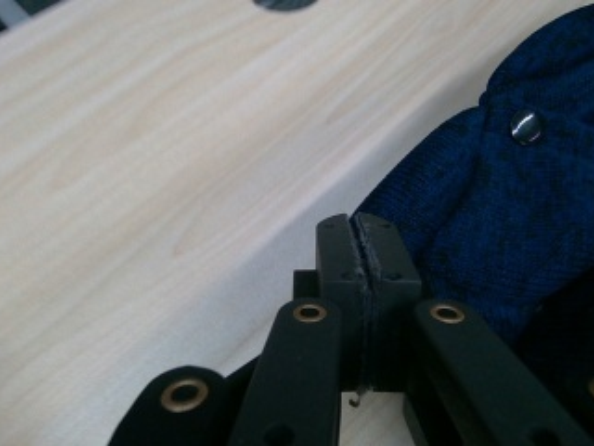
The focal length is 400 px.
1. Estimate the camera's range to the point at (x=77, y=197).
a: 12.2 inches
b: 7.8 inches
c: 3.1 inches
d: 5.0 inches
b
2. Compare the depth of the point at (x=56, y=190) and the small metal snap @ (x=526, y=127). Which is farther?
a: the point at (x=56, y=190)
b: the small metal snap @ (x=526, y=127)
a
3. what is distance of the point at (x=429, y=227) to the camera
a: 9.0 inches
b: 4.6 inches
b
4. depth of the point at (x=140, y=270) relative to the point at (x=413, y=240), how much more
a: 2.5 inches
b: 5.0 inches
c: 3.6 inches
d: 7.1 inches
a
5. Is the point at (x=375, y=209) further back in the scene than the point at (x=236, y=220)?
a: No
b: Yes
a
6. how far is the small metal snap @ (x=526, y=127) from the point at (x=77, y=197) in real life
a: 3.5 inches
b: 7.6 inches
c: 16.5 inches
b
7. Tell me the distance between the point at (x=140, y=270) and the point at (x=375, y=209).
a: 4.5 inches
b: 7.3 inches
c: 11.9 inches
d: 19.4 inches
a
